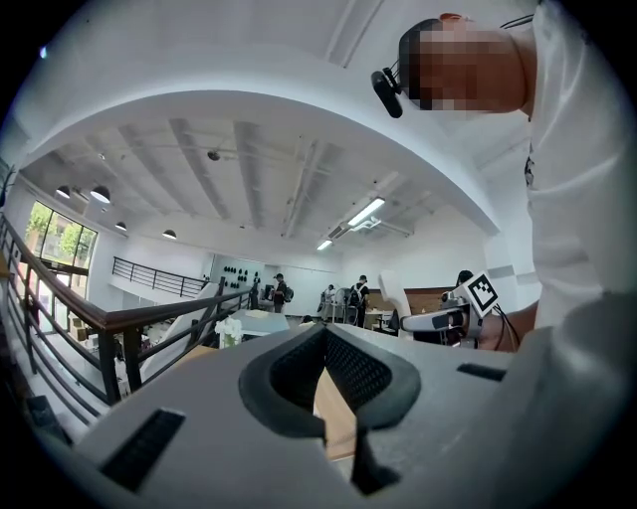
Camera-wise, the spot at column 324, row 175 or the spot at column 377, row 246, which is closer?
spot at column 324, row 175
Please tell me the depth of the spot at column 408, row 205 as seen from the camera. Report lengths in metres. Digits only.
2.88
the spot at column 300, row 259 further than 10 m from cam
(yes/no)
No
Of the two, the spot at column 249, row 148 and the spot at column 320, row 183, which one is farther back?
spot at column 320, row 183
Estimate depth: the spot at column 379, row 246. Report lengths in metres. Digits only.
4.60
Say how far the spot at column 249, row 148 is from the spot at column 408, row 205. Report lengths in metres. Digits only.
3.45
